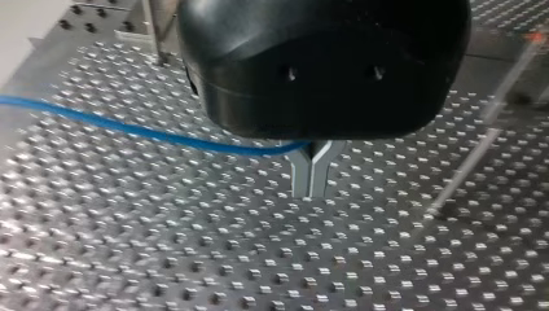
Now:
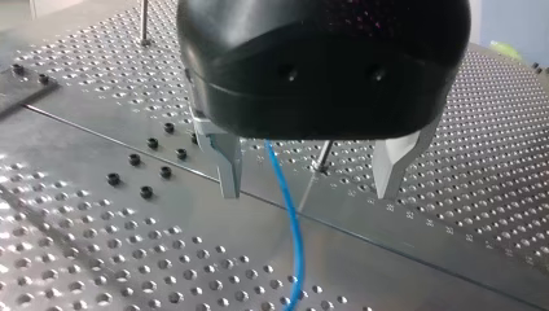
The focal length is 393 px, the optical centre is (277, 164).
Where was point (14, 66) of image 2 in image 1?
out of view
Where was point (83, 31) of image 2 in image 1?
out of view
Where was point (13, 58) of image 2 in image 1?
out of view
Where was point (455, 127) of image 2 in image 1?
out of view
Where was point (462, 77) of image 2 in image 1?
out of view
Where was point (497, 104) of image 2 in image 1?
out of view
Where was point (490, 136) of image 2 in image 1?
out of view
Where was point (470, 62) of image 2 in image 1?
out of view
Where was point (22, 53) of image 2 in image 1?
out of view
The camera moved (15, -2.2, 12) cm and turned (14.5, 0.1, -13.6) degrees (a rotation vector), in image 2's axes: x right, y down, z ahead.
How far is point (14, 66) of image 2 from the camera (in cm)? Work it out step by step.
Same point in image 1: out of view, so can't triangulate
Depth ≈ 41.2 cm
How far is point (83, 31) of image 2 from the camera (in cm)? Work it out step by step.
Same point in image 1: out of view, so can't triangulate
Depth ≈ 51.9 cm
